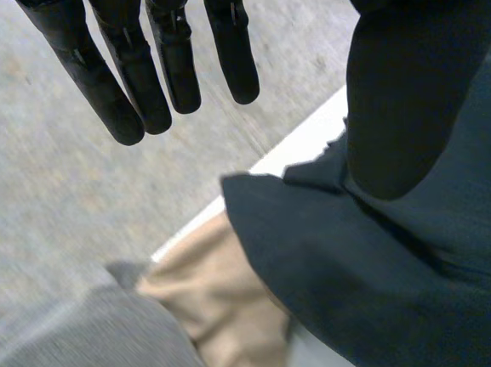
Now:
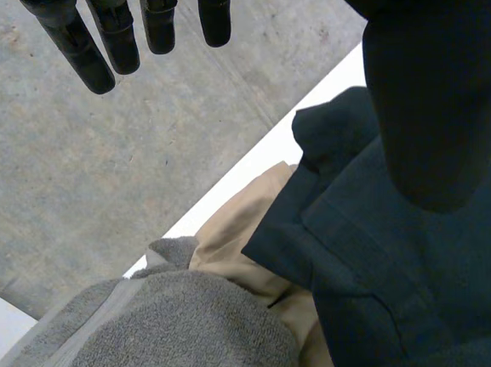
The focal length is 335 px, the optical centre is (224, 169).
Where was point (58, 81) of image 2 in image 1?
[51, 106]
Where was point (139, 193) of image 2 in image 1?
[125, 217]
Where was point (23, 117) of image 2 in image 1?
[16, 138]
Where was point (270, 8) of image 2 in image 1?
[263, 40]
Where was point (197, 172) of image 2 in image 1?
[185, 198]
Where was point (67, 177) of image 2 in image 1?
[54, 197]
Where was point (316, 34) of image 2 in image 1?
[312, 65]
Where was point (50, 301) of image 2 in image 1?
hidden
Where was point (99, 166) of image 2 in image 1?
[85, 187]
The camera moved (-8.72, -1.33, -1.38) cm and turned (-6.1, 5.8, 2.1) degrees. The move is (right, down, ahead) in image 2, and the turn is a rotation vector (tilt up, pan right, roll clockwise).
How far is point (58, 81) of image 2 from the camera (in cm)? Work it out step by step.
Match in image 1: (51, 106)
Lens distortion: small
Without the rotation = (51, 106) rotated by (6.1, -5.8, -2.1) degrees = (-3, 71)
Disparity in x = -3 - 58 = -61 px
Pixels from centre = -3 - 224 = -227 px
Depth = (focal length * move right - pixels from centre * move ahead) / disparity = (335 * (-8.72) - (-227) * (-1.38)) / (-61) = (-2921.2 - 313.26) / (-61) = -3234.46 / (-61) = 53.0 cm
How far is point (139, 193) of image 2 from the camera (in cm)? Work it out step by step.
Match in image 1: (125, 217)
Lens distortion: small
Without the rotation = (125, 217) rotated by (6.1, -5.8, -2.1) degrees = (89, 186)
Disparity in x = 89 - 139 = -50 px
Pixels from centre = 89 - 224 = -135 px
Depth = (focal length * move right - pixels from centre * move ahead) / disparity = (335 * (-8.72) - (-135) * (-1.38)) / (-50) = (-2921.2 - 186.3) / (-50) = -3107.5 / (-50) = 62.1 cm
